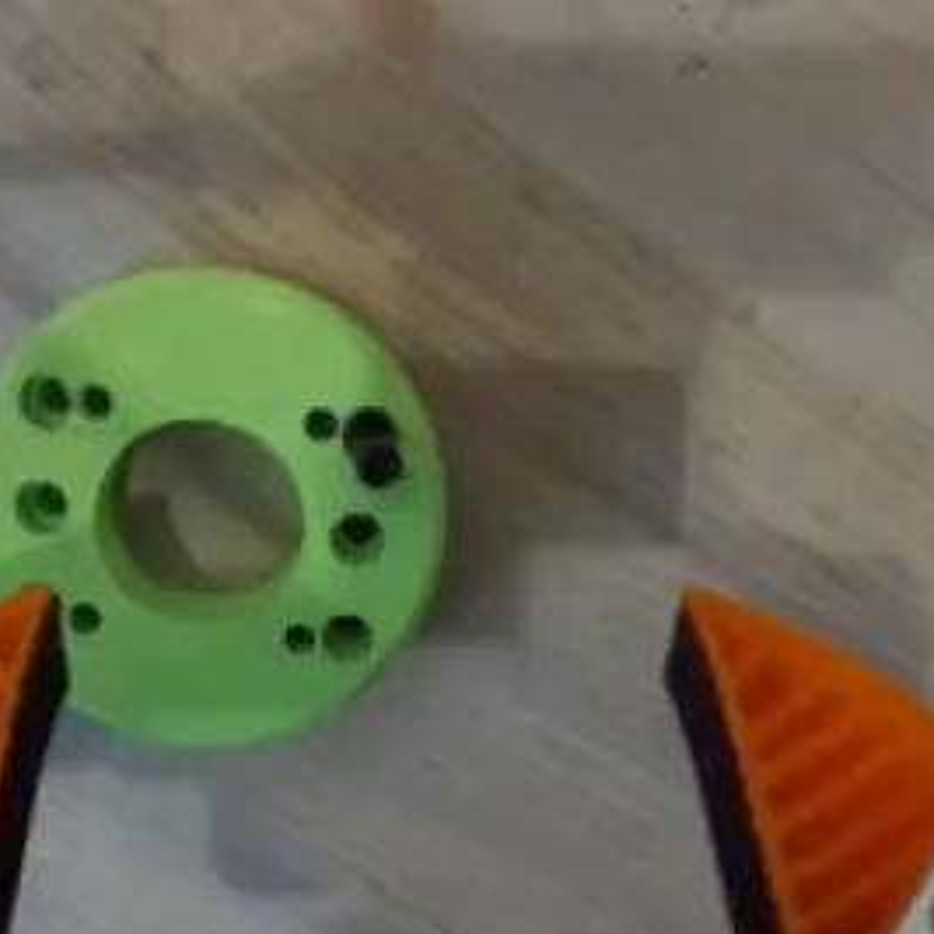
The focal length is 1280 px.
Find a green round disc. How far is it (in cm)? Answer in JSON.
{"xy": [183, 348], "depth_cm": 22.1}
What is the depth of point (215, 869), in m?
0.278
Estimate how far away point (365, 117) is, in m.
0.226
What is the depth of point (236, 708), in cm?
24.3
